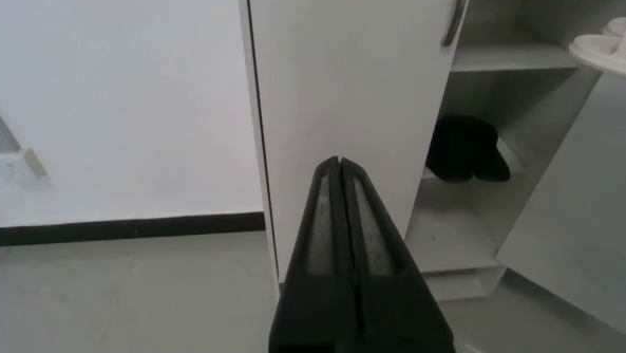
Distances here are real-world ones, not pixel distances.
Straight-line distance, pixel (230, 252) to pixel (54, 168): 42.2 cm.
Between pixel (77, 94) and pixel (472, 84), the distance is 76.7 cm.
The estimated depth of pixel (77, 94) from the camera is 64.1 cm.
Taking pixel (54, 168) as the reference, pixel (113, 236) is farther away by 12.4 cm.
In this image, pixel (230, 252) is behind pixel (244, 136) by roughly 12.0 cm.
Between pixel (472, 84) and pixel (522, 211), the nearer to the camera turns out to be pixel (522, 211).
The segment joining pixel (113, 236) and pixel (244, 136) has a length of 44.7 cm.
